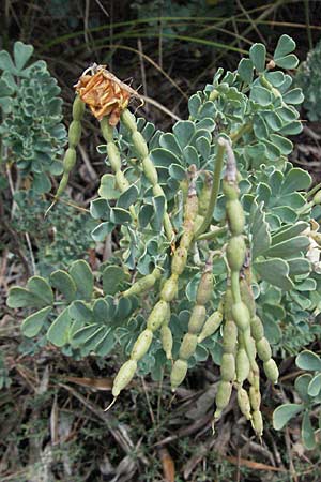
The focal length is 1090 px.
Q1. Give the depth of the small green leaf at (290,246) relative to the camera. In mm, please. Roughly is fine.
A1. 267 mm

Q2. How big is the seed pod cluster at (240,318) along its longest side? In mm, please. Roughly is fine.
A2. 68 mm

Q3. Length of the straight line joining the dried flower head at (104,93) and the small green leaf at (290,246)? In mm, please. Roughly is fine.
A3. 62 mm

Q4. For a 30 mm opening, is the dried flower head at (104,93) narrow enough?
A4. yes

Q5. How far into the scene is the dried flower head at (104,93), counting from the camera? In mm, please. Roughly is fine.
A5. 280 mm

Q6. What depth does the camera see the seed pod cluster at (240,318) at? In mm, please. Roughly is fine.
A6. 243 mm

